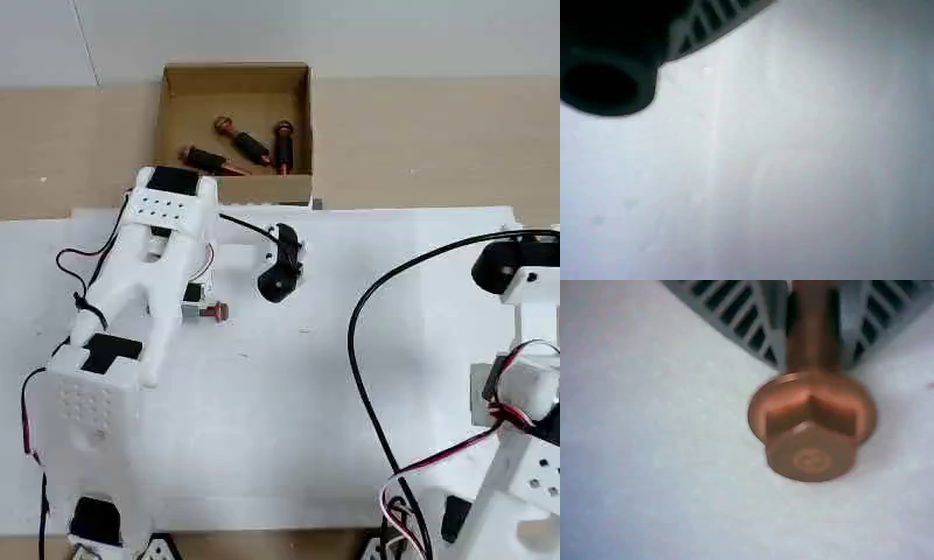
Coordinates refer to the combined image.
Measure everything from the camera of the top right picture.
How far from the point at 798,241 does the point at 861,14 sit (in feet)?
0.710

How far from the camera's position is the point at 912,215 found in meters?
0.262

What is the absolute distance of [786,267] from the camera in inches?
10.09

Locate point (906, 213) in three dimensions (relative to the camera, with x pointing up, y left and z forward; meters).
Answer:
(-0.076, -0.160, 0.261)

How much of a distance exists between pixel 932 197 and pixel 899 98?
106 millimetres

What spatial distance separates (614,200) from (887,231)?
0.259m

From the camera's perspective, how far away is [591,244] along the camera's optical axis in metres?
0.238

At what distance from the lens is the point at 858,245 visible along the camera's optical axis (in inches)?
10.25

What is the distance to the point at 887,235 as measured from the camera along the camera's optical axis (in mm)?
262

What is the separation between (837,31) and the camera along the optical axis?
0.778 feet

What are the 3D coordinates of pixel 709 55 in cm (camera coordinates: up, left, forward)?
(7.0, 3.0, 23.0)

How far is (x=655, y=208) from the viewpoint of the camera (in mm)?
240

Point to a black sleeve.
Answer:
[607, 82]

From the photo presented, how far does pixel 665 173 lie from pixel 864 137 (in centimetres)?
18.6

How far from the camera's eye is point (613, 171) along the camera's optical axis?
0.767ft
